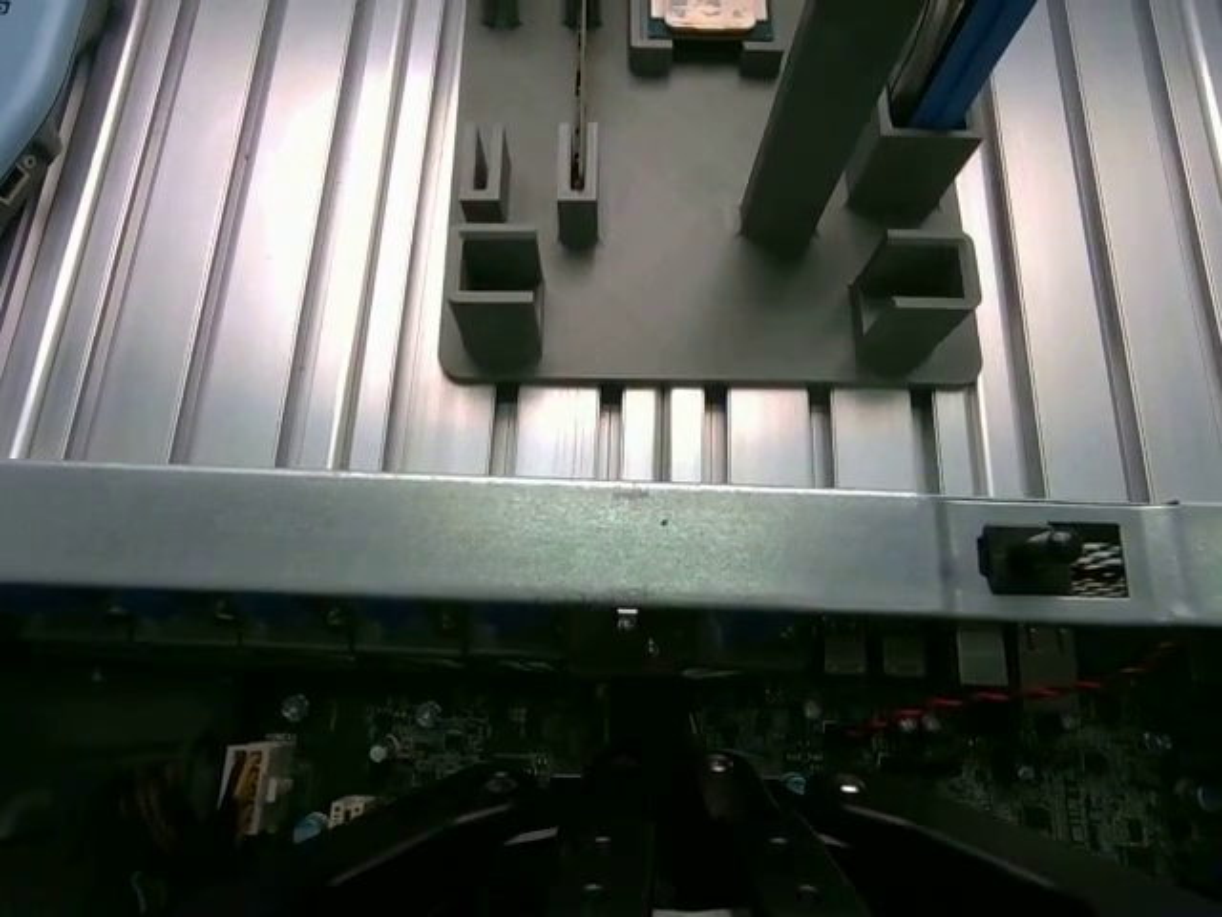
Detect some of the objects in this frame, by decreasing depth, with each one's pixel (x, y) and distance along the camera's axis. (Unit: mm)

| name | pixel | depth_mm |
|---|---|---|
| open metal computer chassis | [220, 304] | 299 |
| green circuit board | [1091, 774] | 231 |
| white connector | [346, 809] | 216 |
| white connector | [256, 778] | 206 |
| red wire | [938, 703] | 201 |

